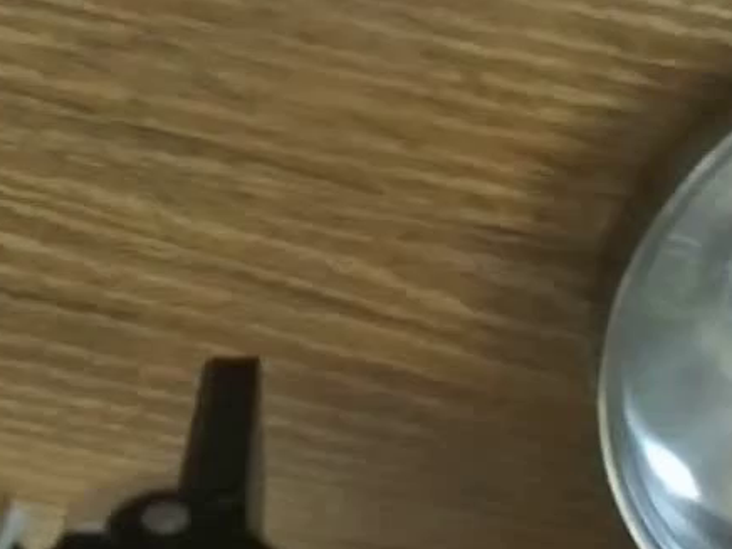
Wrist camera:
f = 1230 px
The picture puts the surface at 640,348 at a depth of 19.1 cm.
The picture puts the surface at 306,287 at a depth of 20.0 cm.
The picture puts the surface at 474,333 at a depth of 20.3 cm.
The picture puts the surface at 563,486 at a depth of 21.1 cm.
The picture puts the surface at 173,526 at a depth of 11.4 cm.
